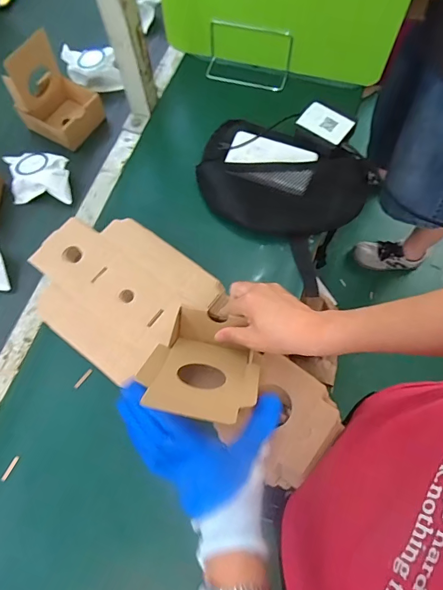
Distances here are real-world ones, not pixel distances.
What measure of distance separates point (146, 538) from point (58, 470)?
0.145 metres

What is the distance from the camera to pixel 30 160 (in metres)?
0.662

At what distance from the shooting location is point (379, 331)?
1.203ft

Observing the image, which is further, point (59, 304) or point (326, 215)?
point (326, 215)

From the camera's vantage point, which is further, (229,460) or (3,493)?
(3,493)

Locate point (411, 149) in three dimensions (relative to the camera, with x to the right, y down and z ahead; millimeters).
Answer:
(464, -355, 951)

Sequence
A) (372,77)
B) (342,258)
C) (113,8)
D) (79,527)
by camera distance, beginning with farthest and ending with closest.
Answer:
(342,258), (372,77), (113,8), (79,527)

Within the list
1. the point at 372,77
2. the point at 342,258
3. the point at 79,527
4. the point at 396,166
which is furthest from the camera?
the point at 342,258

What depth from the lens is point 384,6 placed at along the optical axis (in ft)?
1.881

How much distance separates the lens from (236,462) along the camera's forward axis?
357 mm

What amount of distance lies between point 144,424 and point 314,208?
414 millimetres

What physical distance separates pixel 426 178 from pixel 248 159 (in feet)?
2.029

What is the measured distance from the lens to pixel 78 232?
588 mm

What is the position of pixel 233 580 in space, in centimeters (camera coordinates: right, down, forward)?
(1.0, 22.6, 30.8)

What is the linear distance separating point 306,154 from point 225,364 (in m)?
0.377

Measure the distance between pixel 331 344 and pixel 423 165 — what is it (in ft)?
2.640

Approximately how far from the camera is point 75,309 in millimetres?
540

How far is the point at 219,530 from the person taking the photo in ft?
1.106

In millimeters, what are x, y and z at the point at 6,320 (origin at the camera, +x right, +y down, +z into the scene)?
(-333, 39, 601)

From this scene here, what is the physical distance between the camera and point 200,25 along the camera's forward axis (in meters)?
0.718

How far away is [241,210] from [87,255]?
245mm

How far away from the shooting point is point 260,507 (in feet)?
1.114

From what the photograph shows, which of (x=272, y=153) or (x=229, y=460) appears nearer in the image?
(x=229, y=460)
